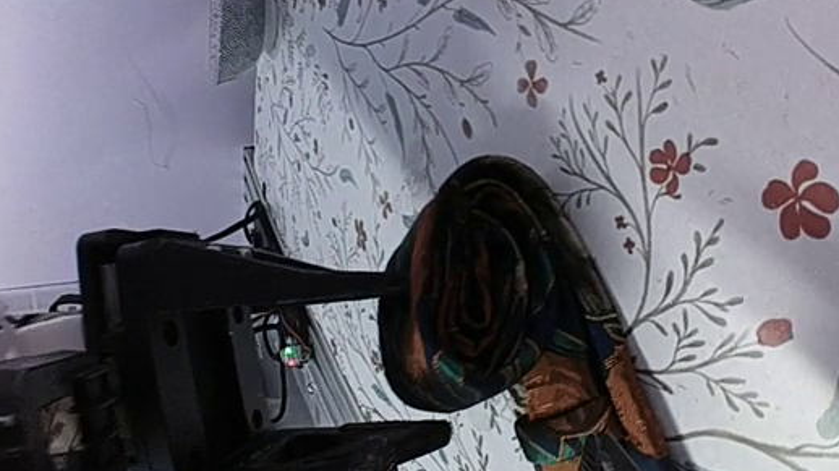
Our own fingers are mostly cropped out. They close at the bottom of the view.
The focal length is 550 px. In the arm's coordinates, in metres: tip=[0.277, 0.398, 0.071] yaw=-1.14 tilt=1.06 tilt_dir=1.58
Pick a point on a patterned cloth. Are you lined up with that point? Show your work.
Patterned cloth: at (507, 306)
Spot straight below the gripper: (692, 368)
Gap right in the picture ~ -0.049 m
Gap up in the picture ~ 0.009 m
Picture right, in the arm's axes = (cos(yaw), sin(yaw)) = (cos(-1.14), sin(-1.14)) = (0.418, -0.909)
Picture up, in the arm's axes = (-sin(yaw), cos(yaw)) = (0.909, 0.418)
Move = gap right * picture right + gap up * picture up = -0.049 * (0.418, -0.909) + 0.009 * (0.909, 0.418) = (-0.012, 0.048) m
New position = tip + move = (0.277, 0.398) + (-0.012, 0.048) = (0.265, 0.446) m
Distance to move = sqrt((-0.012)**2 + 0.048**2) = 0.049 m
Lined up (within 0.02 m)? 0.049 >= 0.02, so no
